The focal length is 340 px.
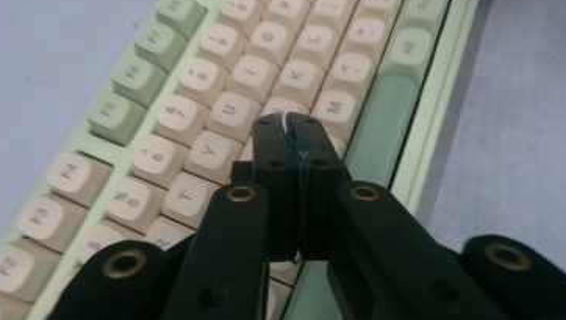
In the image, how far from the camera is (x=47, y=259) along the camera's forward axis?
0.117 meters

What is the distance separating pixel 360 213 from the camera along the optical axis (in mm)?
72

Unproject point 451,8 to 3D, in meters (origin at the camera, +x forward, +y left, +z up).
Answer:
(0.151, -0.073, 0.066)

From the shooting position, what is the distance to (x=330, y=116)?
0.128 m

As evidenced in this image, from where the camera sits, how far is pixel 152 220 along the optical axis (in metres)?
0.121

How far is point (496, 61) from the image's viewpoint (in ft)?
0.533

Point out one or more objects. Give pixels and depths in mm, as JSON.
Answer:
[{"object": "long green space bar", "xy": [379, 124], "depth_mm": 126}, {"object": "cream letter keys", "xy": [232, 116], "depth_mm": 132}]

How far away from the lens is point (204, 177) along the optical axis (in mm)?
127

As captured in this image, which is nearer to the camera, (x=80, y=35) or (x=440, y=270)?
(x=440, y=270)

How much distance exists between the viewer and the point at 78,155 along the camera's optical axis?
125 millimetres

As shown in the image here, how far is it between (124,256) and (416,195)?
99 mm

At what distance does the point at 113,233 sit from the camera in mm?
116

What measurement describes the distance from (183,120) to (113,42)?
0.110 meters

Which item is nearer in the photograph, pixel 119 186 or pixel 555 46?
pixel 119 186

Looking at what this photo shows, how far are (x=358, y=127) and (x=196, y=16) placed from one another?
0.090 metres

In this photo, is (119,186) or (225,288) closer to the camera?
(225,288)

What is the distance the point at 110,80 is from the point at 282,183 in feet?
0.330

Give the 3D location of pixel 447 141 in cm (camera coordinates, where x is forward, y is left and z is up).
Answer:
(15.0, -7.1, 0.8)
